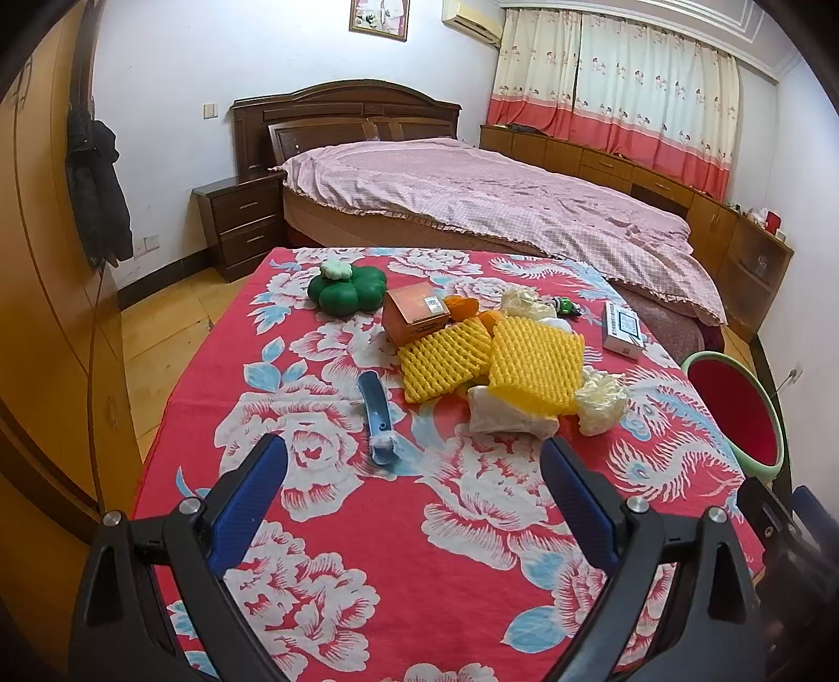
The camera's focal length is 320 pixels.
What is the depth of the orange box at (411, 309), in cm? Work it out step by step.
Real size ≈ 4.8 cm
Edges: (402, 287), (423, 336)
Size in pixels = √((423 - 402)² + (336 - 287)²) = 53 px
Depth = focal length × real size / size in pixels = 320 × 4.8 / 53 = 29.0 cm
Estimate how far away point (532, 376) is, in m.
0.22
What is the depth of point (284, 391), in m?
0.26
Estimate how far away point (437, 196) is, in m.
1.04
